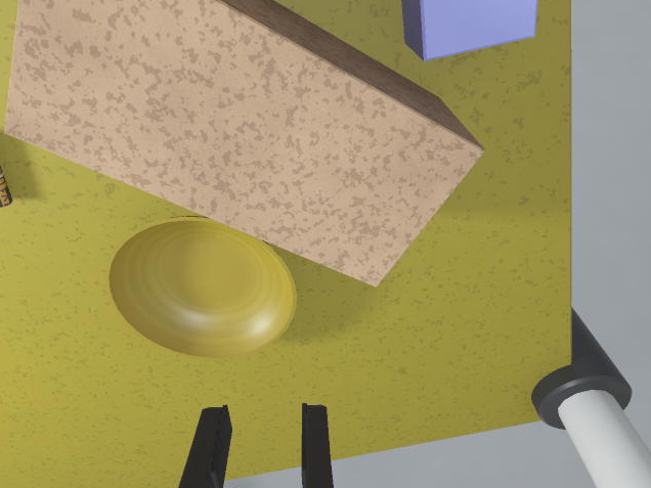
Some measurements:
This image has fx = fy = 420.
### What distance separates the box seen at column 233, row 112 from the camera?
0.186 m

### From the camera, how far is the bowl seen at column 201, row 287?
0.352 m

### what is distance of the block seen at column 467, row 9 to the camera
0.198 m

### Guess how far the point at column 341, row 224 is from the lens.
0.221 m

